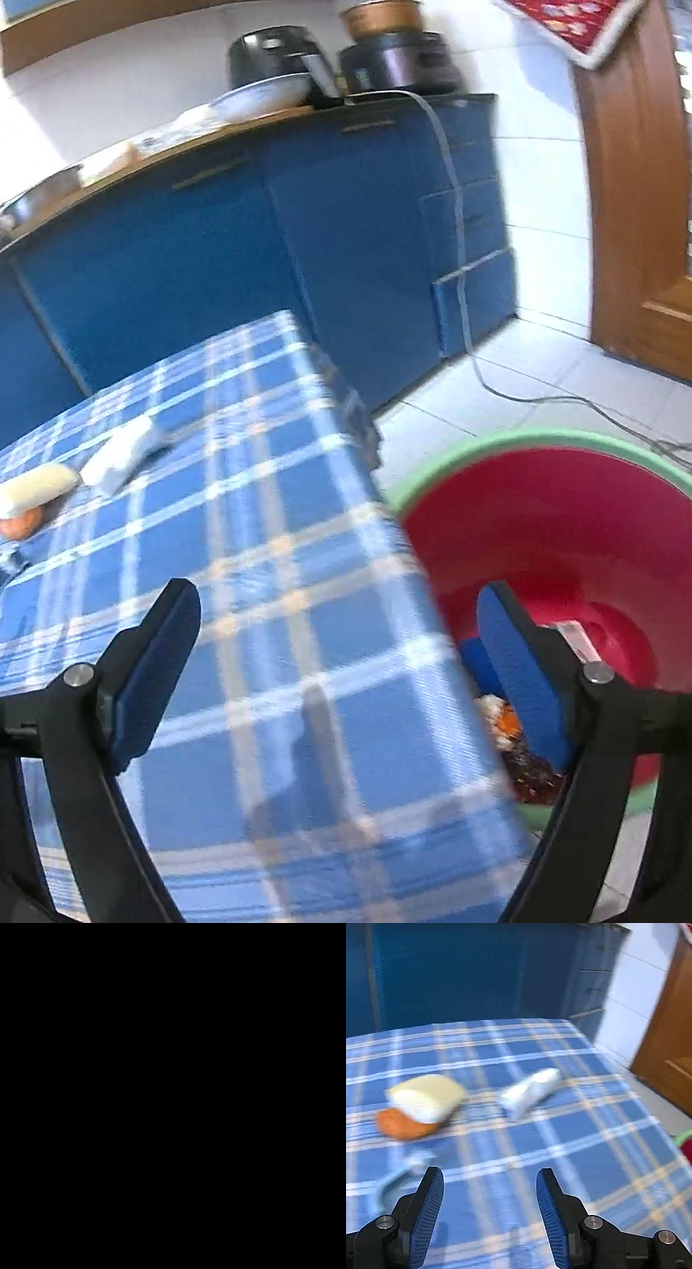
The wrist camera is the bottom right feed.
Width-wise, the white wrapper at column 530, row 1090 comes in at 0.032 meters.
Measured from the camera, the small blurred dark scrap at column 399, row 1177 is 0.193 meters away.
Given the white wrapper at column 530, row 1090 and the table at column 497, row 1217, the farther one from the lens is the white wrapper.
